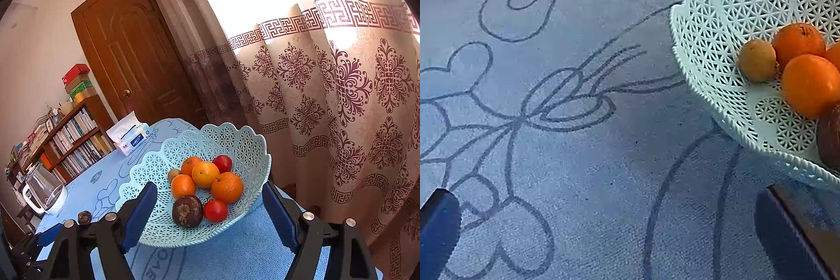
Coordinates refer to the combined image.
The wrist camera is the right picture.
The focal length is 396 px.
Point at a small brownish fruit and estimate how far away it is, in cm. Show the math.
Pixel: (758, 60)
Endpoints: (757, 38), (757, 84)
Size in the image = 84 - 38 = 46 px
Real size: about 3.0 cm
Distance = focal length * real size / size in the image = 396 * 3.0 / 46 = 25.8 cm
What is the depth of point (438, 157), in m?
0.236
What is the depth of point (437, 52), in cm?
32.5
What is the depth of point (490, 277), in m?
0.172
